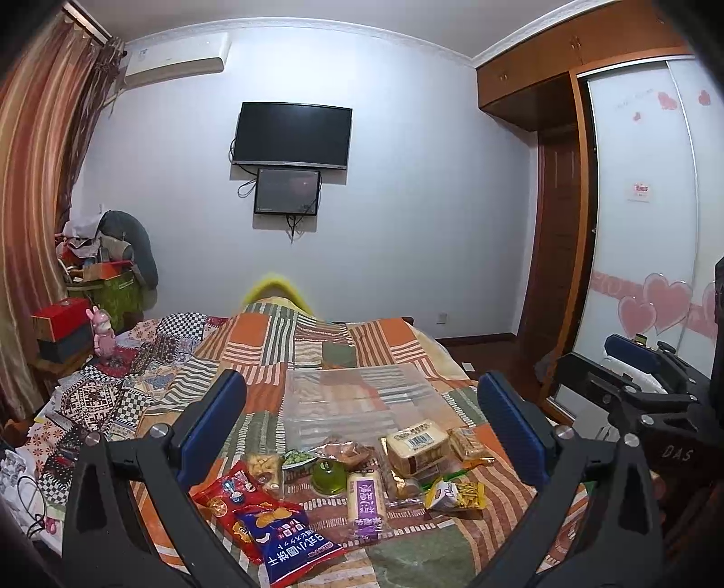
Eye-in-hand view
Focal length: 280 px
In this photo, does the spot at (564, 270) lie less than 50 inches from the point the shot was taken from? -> no
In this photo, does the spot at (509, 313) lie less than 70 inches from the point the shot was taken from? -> no
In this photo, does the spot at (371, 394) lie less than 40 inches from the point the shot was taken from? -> yes
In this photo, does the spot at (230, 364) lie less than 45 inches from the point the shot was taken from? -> yes
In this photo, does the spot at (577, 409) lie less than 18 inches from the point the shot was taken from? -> no
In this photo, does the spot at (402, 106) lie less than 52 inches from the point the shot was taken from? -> no
